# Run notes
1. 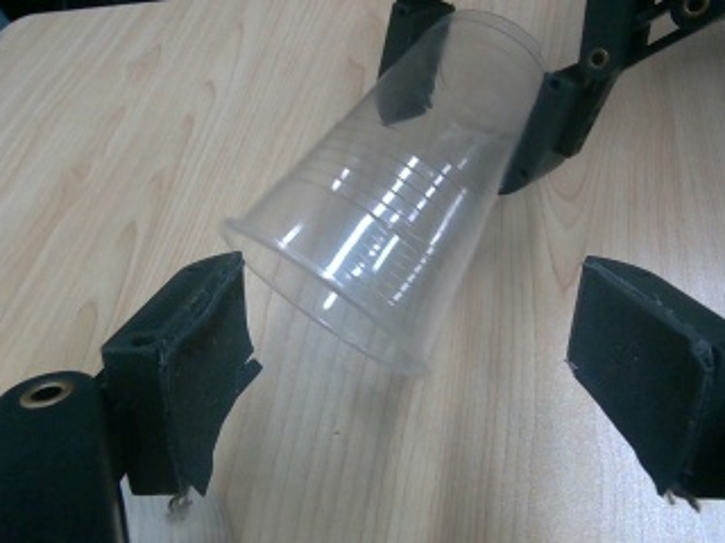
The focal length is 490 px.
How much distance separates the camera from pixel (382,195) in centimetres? Relative to the camera, pixel (382,195) sits at a depth of 12.2 centimeters.
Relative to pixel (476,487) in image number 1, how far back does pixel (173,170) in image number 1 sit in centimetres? The front-to-back separation from pixel (476,487) in image number 1 back to pixel (173,170) in image number 1 is 12.3 centimeters.
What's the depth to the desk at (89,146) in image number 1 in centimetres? The range from the camera to the desk at (89,146) in image number 1 is 31.9 centimeters.
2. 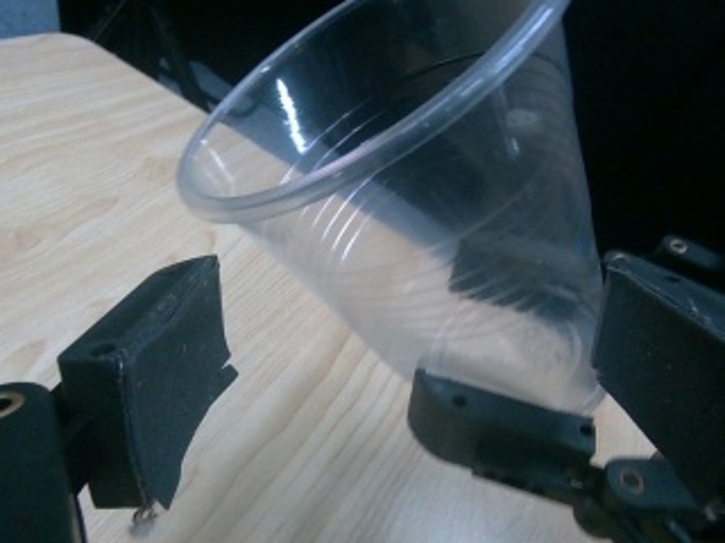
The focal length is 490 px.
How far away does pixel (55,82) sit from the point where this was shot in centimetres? In this image, the depth of pixel (55,82) is roughly 37.1 centimeters.
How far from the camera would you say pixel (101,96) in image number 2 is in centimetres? Pixel (101,96) in image number 2 is at a depth of 37.7 centimeters.
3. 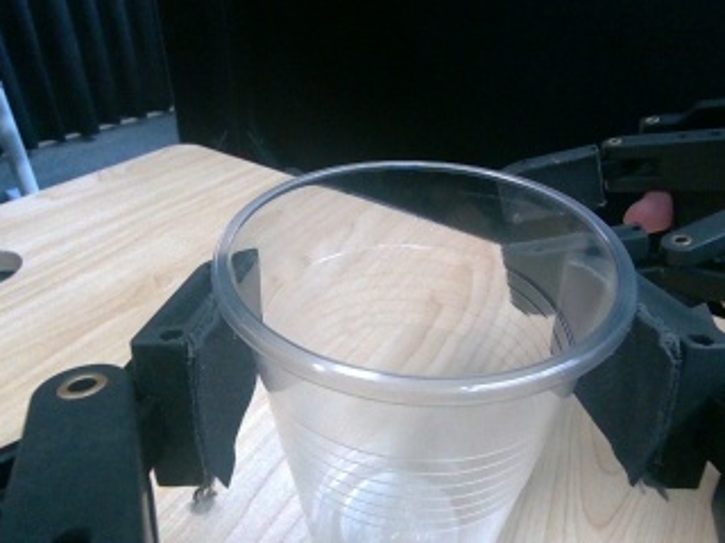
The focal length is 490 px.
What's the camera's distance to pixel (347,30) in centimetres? Relative to the camera, pixel (347,30) sits at a depth of 118.4 centimeters.
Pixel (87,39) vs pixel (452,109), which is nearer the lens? Of pixel (87,39) and pixel (452,109), the camera is closer to pixel (452,109).
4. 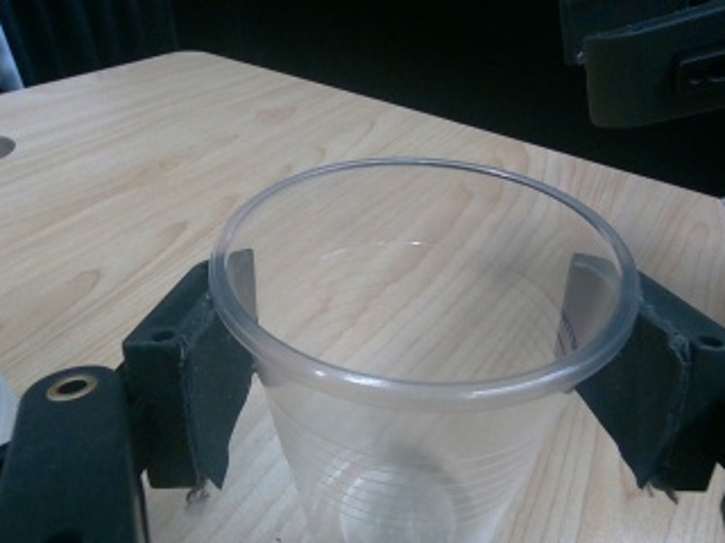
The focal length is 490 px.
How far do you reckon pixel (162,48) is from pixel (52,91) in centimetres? As the crow flies, pixel (162,48) to pixel (52,91) is 227.7 centimeters.
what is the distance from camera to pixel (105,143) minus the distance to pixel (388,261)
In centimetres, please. The difference in camera distance, pixel (105,143) minus pixel (388,261), is 21.8 centimeters.
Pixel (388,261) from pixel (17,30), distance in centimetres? A string stretched from pixel (388,261) to pixel (17,30) would measure 235.5 centimeters.
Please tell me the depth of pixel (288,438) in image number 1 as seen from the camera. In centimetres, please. Along the camera's viewing axis, pixel (288,438) in image number 1 is 18.9 centimeters out.
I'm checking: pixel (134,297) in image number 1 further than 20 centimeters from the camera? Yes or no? Yes.
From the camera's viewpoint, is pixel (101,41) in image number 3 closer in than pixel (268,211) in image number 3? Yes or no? No.
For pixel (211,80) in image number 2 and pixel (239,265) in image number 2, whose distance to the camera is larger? As for pixel (211,80) in image number 2 and pixel (239,265) in image number 2, the farther away is pixel (211,80) in image number 2.
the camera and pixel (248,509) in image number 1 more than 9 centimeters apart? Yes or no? Yes.
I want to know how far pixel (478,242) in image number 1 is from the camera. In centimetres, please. The camera sees pixel (478,242) in image number 1 at a depth of 21.7 centimeters.
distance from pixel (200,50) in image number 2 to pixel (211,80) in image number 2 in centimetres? As the crow flies, pixel (200,50) in image number 2 to pixel (211,80) in image number 2 is 7.7 centimeters.
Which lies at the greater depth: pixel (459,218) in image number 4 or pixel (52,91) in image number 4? Between pixel (459,218) in image number 4 and pixel (52,91) in image number 4, the object deeper in the scene is pixel (52,91) in image number 4.
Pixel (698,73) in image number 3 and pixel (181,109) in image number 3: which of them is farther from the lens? Of the two, pixel (698,73) in image number 3 and pixel (181,109) in image number 3, the farther is pixel (181,109) in image number 3.
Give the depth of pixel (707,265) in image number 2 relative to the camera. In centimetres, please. Pixel (707,265) in image number 2 is at a depth of 14.3 centimeters.
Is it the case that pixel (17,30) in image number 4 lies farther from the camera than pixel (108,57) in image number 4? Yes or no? No.
